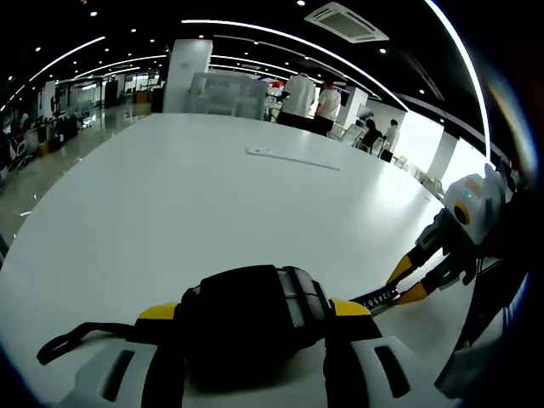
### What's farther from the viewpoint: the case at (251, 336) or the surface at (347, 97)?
surface at (347, 97)

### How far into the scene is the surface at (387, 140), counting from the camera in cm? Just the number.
322

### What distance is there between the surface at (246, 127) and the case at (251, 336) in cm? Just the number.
76

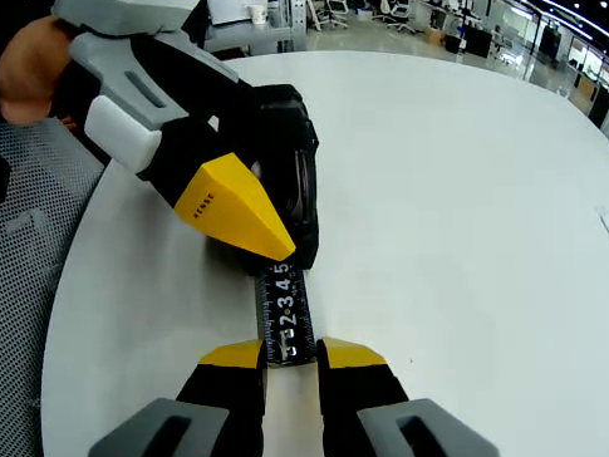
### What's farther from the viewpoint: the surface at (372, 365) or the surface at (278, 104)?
surface at (278, 104)

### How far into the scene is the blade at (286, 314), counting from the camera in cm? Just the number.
12

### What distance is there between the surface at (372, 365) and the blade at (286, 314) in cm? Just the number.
5

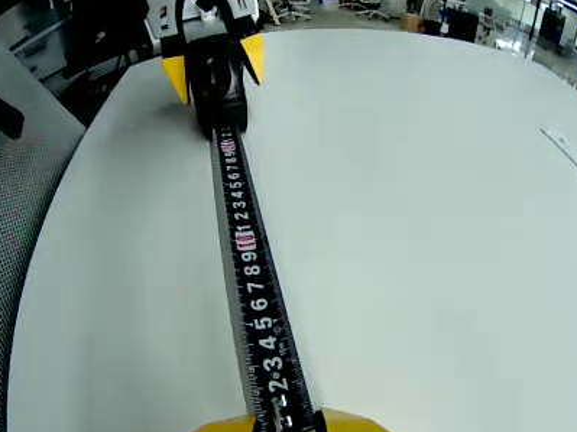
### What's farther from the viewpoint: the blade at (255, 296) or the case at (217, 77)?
case

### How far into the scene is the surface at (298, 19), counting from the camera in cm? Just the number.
374

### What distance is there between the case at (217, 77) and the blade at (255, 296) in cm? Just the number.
18

